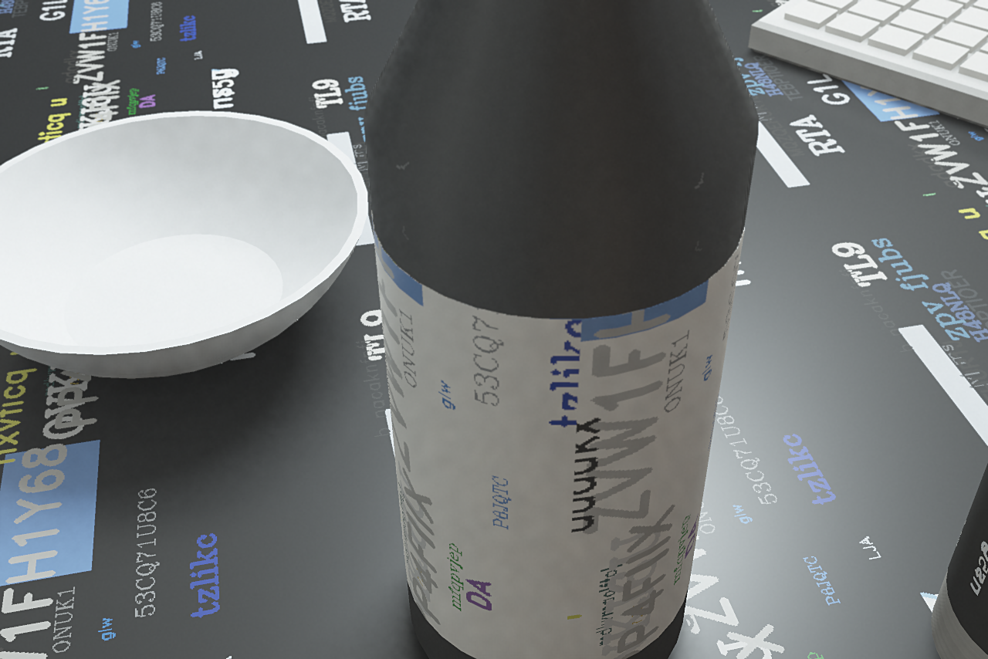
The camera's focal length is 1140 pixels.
Q: Identify whichever of the spot at (558, 315) and the spot at (474, 474) lies farther from the camera.
[a] the spot at (558, 315)
[b] the spot at (474, 474)
A: b
Q: Identify whichever of the bowl @ (170, 241) and the spot at (602, 640) lies farther from the camera.
[a] the bowl @ (170, 241)
[b] the spot at (602, 640)
A: a
Q: Identify whichever of the spot at (535, 341) and the spot at (147, 156) lies farther from the camera.
[a] the spot at (147, 156)
[b] the spot at (535, 341)
A: a
Q: How far off is the spot at (452, 332) from whoever took this picture?
[a] 19 centimeters
[b] 9 centimeters
A: a
Q: How far back from the lens is the spot at (685, 326)?
[a] 19 centimeters
[b] 36 centimeters
A: a
Q: Compute the norm of the vector from the bowl @ (170, 241) to the spot at (535, 341).
[a] 23 centimeters
[b] 7 centimeters
[c] 4 centimeters
[d] 13 centimeters
A: a
